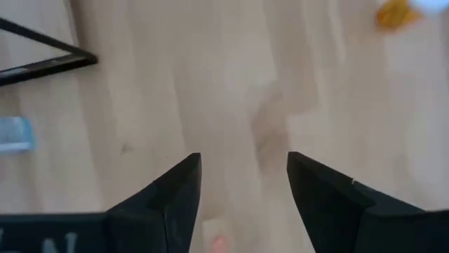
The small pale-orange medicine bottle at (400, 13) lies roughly 27.5cm from the fingertips.
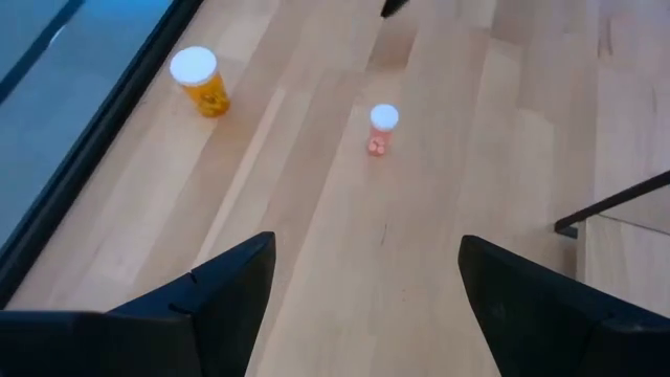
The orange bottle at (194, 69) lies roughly 30.7cm from the fingertips.
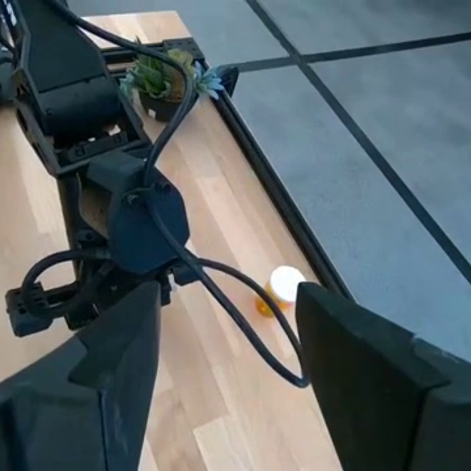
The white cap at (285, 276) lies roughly 41.2cm from the fingertips.
